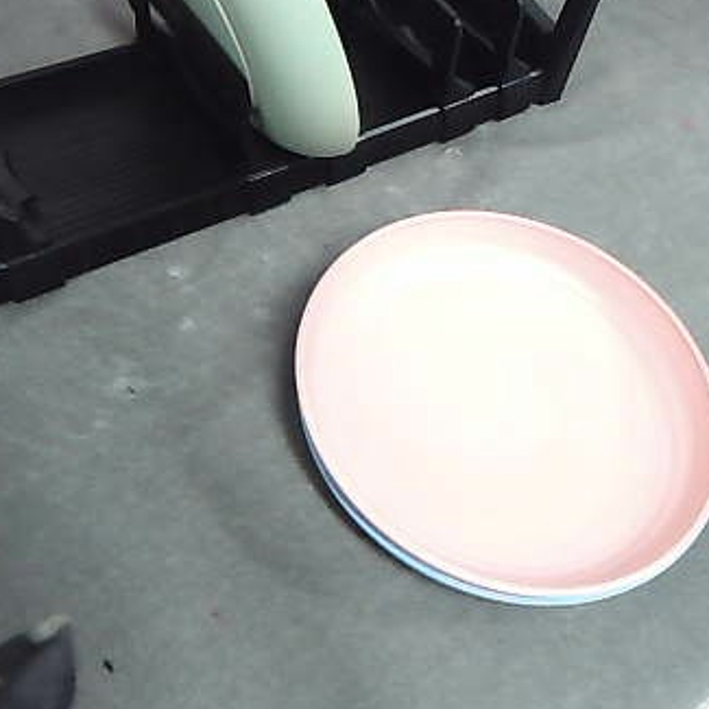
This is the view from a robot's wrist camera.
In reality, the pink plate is 20.1 cm wide.
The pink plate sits 46.9 cm from the camera.
